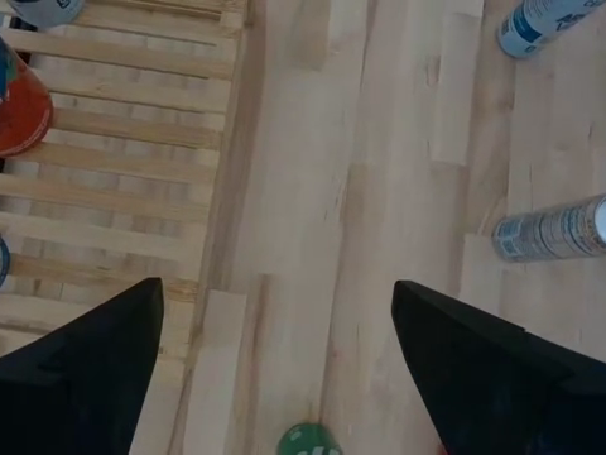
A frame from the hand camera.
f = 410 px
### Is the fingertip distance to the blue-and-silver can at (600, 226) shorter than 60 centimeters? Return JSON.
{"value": true}

